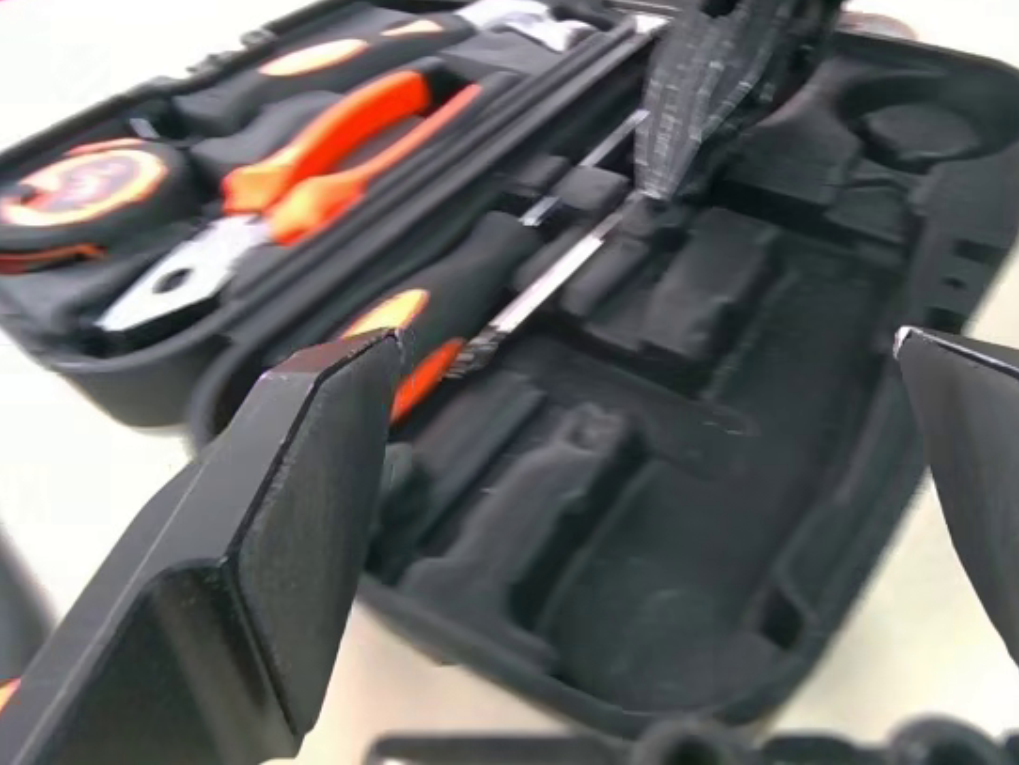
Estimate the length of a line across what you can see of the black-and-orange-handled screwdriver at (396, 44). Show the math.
Real size ≈ 15.0 cm
Endpoints: (177, 98), (548, 7)
Size in the image = √((548 − 177)² + (98 − 7)²) = 382 px
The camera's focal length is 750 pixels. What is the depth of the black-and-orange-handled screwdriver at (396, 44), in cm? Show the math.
Distance from the camera = focal length × real size ÷ size in the image = 750 × 15.0 ÷ 382 = 29.5 cm
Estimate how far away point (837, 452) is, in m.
0.167
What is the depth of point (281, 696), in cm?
6.6
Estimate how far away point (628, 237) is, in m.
0.203
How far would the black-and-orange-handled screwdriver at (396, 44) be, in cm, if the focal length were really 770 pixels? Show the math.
Distance from the camera = focal length × real size ÷ size in the image = 770 × 15.0 ÷ 382 = 30.2 cm
